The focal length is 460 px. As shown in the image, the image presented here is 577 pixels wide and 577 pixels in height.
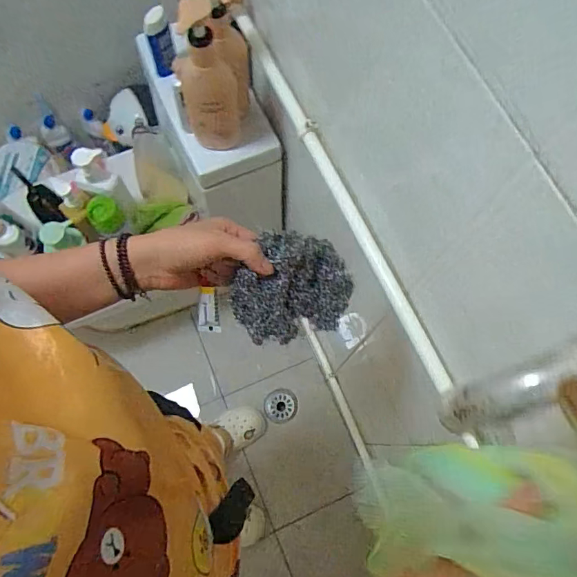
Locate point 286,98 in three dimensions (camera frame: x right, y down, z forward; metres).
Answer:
(-0.002, -0.272, 0.660)

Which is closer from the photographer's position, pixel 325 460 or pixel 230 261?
pixel 230 261

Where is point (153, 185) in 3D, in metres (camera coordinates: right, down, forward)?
(-0.299, -0.229, 1.022)

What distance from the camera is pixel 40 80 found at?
122.8 centimetres

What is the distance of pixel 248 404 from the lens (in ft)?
4.500

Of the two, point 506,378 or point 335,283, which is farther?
point 335,283

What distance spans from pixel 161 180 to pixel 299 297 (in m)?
0.683

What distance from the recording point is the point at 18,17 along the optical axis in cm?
108.8

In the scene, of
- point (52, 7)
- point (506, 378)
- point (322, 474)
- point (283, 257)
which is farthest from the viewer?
point (322, 474)

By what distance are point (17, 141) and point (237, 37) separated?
0.928 m

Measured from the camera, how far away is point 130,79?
48.77 inches

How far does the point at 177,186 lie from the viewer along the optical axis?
1015 millimetres

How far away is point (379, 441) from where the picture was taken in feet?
3.795

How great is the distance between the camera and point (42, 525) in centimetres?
22.5

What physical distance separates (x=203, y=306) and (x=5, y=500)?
0.889 ft

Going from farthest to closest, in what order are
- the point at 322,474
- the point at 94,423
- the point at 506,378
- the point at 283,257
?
the point at 322,474
the point at 283,257
the point at 94,423
the point at 506,378

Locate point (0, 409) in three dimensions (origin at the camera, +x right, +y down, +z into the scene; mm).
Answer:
(-146, 62, 234)

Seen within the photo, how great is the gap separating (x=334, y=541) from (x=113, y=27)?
1.427 m

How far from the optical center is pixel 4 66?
3.851ft

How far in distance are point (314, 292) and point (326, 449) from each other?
982mm

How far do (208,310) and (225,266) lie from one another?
57 mm

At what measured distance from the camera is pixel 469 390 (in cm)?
25.3
